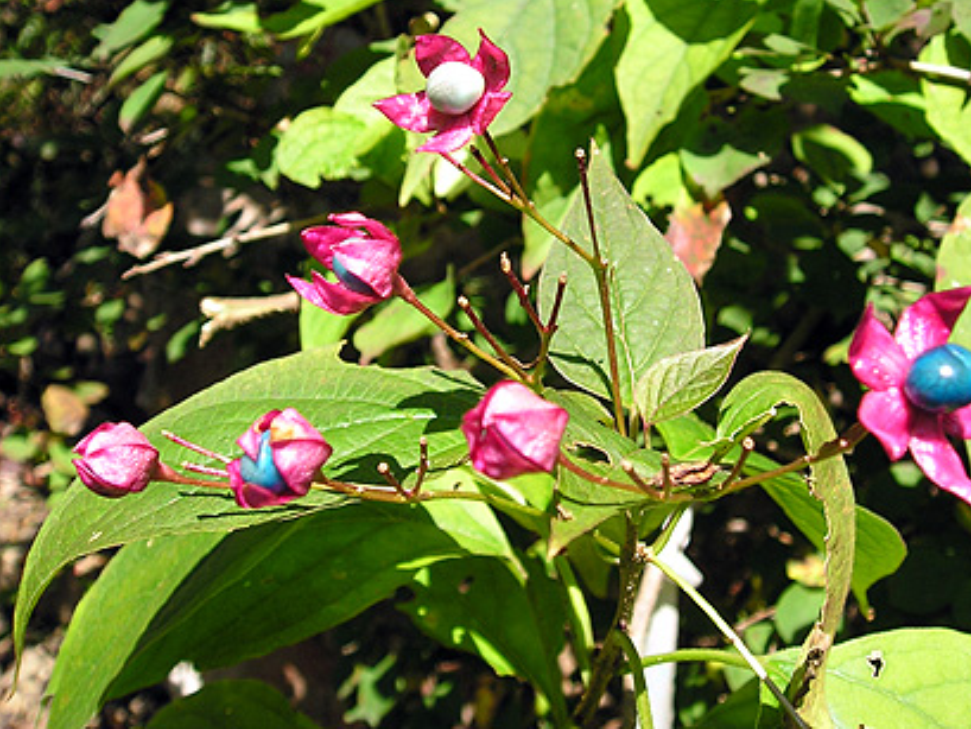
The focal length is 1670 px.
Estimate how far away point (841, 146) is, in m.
0.284
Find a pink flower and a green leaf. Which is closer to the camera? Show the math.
Pink flower: at (929, 390), depth ≈ 15.2 cm
Green leaf: at (224, 419), depth ≈ 18.4 cm
Compare the depths: 15.2 < 18.4
Closer to the camera: pink flower
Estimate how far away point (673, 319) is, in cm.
19.0
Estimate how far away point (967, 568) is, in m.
0.270
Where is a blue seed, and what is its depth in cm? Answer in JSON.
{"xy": [946, 378], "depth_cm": 15.1}
